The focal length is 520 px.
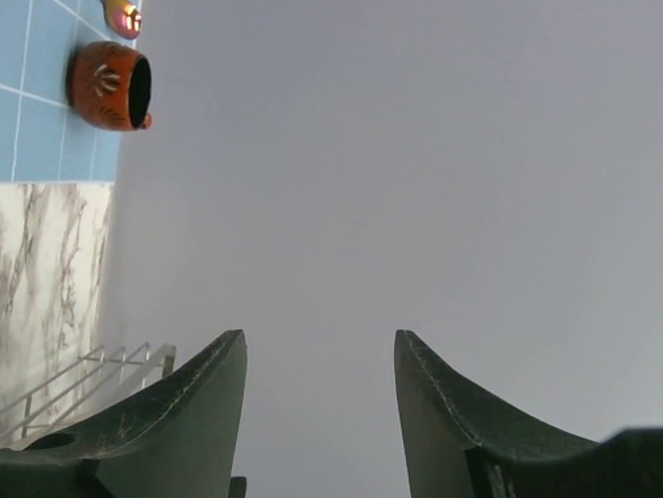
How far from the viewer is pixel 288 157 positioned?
0.69 meters

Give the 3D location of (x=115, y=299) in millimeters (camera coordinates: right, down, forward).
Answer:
(-295, 69, 705)

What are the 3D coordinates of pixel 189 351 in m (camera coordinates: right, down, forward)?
(-0.198, 0.142, 0.717)

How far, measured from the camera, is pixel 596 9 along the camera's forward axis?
0.66m

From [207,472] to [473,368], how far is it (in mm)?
671

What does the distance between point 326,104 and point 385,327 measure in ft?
1.01

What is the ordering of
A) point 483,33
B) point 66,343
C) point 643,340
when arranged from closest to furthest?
point 66,343, point 483,33, point 643,340

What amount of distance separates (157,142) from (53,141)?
0.21 m

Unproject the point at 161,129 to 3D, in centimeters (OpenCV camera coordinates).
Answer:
(-22.0, -15.4, 67.9)

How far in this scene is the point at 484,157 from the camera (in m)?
0.69

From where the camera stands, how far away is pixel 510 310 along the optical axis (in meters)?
0.71

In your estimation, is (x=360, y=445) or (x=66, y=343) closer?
(x=66, y=343)

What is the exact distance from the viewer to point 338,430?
73.4cm

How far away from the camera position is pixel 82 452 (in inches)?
2.62

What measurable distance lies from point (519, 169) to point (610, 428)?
1.325ft

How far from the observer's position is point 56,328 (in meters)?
0.56

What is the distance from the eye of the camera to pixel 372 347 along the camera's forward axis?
72.0 cm

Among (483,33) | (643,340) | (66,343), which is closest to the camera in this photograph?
(66,343)

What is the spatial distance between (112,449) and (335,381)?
67.7cm

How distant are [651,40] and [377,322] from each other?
51.0 centimetres

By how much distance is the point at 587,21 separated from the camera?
2.171 feet

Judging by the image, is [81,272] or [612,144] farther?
[612,144]
